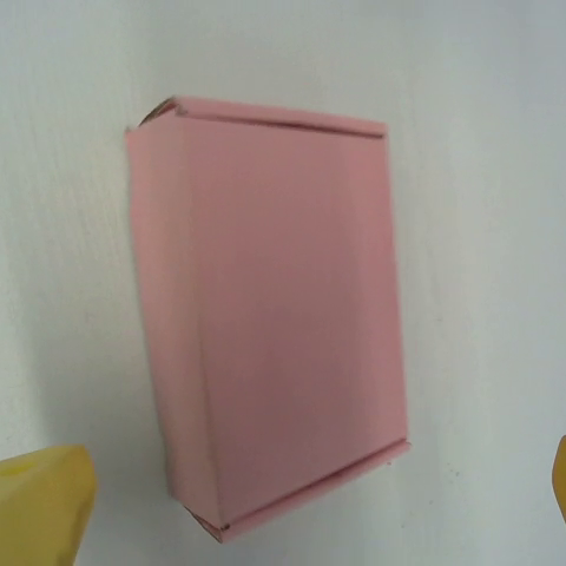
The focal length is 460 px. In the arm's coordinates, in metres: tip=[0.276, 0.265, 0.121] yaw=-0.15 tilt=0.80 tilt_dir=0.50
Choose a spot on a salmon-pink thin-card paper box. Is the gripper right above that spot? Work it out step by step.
Salmon-pink thin-card paper box: pixel (262, 215)
Spot straight below the gripper: (140, 373)
Gap right in the picture: about 0.028 m
Gap up in the picture: about 0.059 m
Picture right, in the arm's axes = (cos(yaw), sin(yaw)) = (cos(-0.15), sin(-0.15)) = (0.989, -0.149)
Picture up, in the arm's axes = (-sin(yaw), cos(yaw)) = (0.149, 0.989)
Move = gap right * picture right + gap up * picture up = 0.028 * (0.989, -0.149) + 0.059 * (0.149, 0.989) = (0.036, 0.054) m
Goal = tip + move = (0.276, 0.265) + (0.036, 0.054) = (0.312, 0.319) m
Length of the move = sqrt(0.036^2 + 0.054^2) = 0.065 m
Lined up (within 0.02 m)? 0.065 >= 0.02, so no
